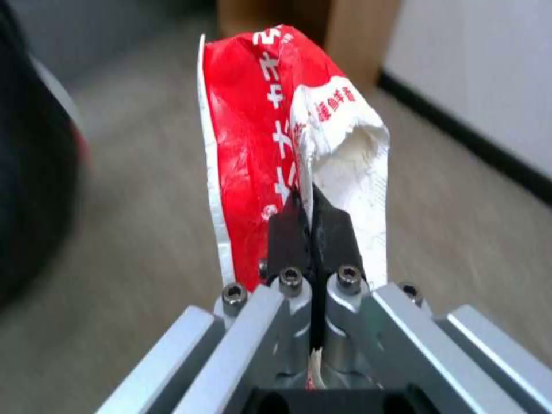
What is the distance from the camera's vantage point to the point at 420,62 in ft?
2.617

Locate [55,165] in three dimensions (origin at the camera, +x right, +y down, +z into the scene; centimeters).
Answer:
(-19.1, -2.7, 24.1)

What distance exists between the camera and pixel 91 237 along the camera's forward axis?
520 mm

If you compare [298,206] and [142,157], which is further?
[142,157]

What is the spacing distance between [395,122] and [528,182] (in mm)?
347

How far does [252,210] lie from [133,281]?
424 millimetres

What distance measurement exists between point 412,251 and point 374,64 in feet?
1.461

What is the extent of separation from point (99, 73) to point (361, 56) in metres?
0.705

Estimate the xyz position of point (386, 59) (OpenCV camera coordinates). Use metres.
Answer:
(0.336, -0.340, 0.858)

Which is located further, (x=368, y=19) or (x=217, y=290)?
(x=368, y=19)

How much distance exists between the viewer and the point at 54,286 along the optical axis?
46.4 cm

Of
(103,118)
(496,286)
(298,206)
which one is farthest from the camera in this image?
(103,118)

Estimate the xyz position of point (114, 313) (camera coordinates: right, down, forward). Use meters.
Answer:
(-0.263, 0.129, 0.453)

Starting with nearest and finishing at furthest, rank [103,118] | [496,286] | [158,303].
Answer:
[158,303]
[496,286]
[103,118]

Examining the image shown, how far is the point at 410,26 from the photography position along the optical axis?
774 mm

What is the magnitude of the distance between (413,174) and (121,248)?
683 millimetres

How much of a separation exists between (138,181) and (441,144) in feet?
2.650

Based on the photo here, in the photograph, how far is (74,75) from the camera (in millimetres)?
698

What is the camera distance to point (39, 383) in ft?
1.283

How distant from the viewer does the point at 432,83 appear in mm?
795

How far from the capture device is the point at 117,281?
18.96 inches

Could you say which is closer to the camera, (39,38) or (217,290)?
(217,290)

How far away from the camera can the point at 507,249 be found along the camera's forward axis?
0.625 m
